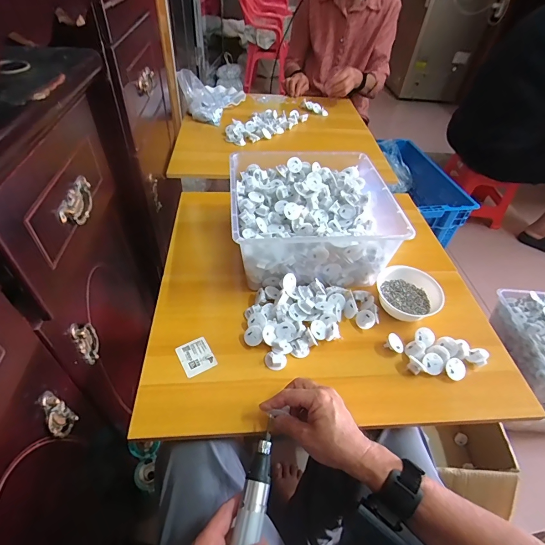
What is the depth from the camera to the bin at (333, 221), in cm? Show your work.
Opposite edges: (231, 230), (415, 230)
Physical size across the view ≈ 38.3 cm
Apparent size = 415 - 231 = 184 px
Focal length ≈ 340 px
Distance = focal length · physical size / apparent size = 340 · 38.3 / 184 = 70.8 cm
